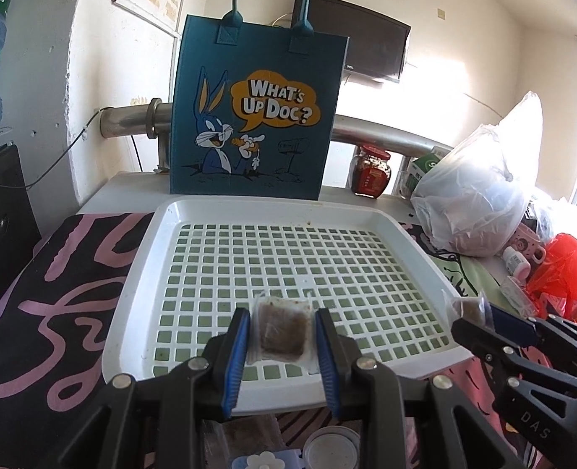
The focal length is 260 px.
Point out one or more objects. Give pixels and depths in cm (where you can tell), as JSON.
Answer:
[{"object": "clear-wrapped brown cube packet", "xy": [282, 331]}, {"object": "blue flower clip", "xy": [262, 466], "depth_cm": 9.6}, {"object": "round clear lid", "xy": [332, 454]}, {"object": "white slotted tray", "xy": [202, 210], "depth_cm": 30.7}]

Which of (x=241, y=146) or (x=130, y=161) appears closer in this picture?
(x=241, y=146)

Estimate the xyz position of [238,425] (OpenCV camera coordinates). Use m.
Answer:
(-0.030, 0.113, 0.121)

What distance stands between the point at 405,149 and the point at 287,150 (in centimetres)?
30.7

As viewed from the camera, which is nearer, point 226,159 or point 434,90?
point 226,159

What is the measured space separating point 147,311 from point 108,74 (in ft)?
1.578

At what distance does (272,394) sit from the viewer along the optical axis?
0.411ft

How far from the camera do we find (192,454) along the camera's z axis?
0.129 ft

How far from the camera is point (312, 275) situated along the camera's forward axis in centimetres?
26.0

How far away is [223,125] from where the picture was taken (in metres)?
0.372

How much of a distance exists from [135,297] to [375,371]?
17.2cm

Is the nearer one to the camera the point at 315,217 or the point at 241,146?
the point at 315,217

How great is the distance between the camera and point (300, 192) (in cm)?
43.9

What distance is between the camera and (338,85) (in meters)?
0.350

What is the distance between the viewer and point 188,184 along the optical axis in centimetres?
39.7

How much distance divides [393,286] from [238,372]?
0.226 m

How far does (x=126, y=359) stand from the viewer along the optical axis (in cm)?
12.6

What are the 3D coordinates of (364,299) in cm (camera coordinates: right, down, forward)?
(7.5, 6.3, 24.0)
